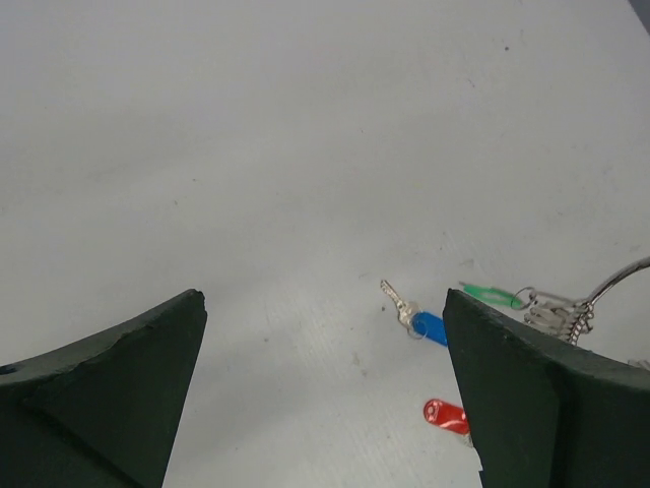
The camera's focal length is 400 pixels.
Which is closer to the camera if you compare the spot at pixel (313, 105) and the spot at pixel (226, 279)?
spot at pixel (226, 279)

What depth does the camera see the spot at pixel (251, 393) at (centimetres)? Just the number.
33.3

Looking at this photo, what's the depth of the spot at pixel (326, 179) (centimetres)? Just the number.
38.8

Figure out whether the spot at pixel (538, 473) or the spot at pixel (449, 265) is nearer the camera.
spot at pixel (538, 473)

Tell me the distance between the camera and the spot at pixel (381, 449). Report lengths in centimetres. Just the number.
34.4

